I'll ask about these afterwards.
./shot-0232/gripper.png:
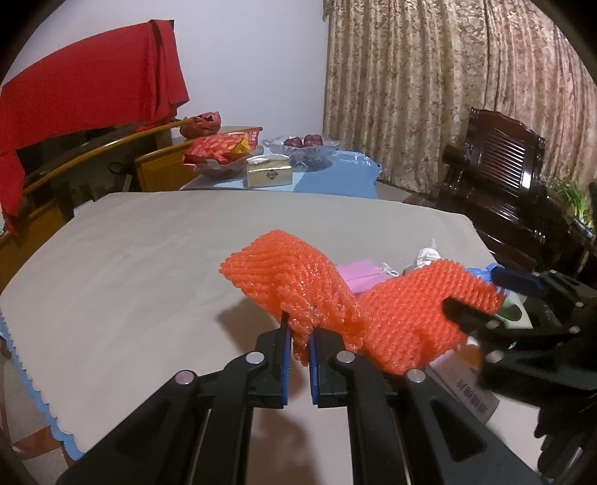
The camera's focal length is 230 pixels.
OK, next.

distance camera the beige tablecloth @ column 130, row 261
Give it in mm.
329 mm

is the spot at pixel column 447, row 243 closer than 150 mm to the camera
No

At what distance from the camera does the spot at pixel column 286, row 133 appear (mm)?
2016 mm

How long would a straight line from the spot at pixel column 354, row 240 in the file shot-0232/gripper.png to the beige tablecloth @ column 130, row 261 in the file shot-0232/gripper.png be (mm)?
399 mm

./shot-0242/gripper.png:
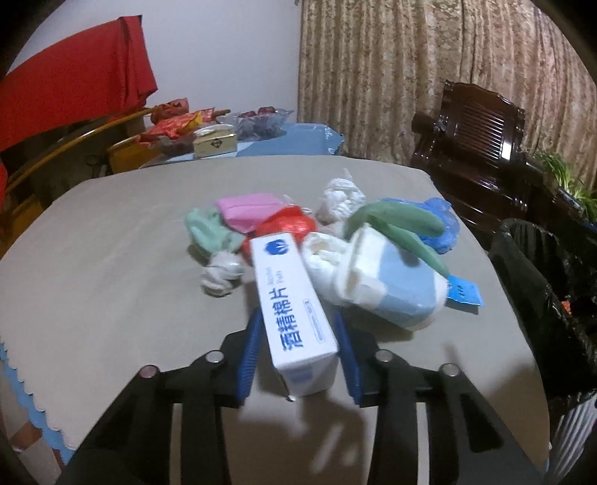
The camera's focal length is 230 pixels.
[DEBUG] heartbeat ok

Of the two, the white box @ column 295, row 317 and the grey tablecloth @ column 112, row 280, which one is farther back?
The grey tablecloth

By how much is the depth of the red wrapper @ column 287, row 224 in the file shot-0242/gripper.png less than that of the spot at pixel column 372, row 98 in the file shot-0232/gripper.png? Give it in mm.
1575 mm

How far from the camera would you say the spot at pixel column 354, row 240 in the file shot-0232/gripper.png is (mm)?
383 mm

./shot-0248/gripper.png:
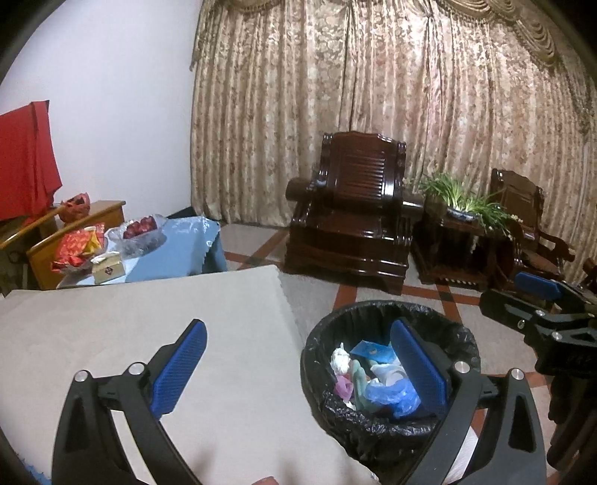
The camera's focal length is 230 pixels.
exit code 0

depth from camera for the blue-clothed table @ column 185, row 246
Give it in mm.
786 mm

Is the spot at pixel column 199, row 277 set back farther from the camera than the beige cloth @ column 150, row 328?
Yes

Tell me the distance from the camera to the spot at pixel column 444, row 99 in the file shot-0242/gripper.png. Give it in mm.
1145 mm

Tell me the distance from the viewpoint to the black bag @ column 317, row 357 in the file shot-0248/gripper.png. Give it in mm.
350 mm

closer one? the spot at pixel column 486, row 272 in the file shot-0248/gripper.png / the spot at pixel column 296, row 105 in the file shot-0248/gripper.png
The spot at pixel column 486, row 272 in the file shot-0248/gripper.png

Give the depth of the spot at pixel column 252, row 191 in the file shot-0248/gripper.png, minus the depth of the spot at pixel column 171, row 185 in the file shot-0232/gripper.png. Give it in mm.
1223 mm

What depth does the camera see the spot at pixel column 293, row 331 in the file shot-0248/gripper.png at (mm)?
458 mm

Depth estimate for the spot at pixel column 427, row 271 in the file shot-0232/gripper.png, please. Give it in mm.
200 mm

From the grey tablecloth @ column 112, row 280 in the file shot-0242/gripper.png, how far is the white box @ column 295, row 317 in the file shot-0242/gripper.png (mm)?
237 mm

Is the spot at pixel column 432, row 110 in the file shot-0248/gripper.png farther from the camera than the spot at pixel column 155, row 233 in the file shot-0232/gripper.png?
Yes

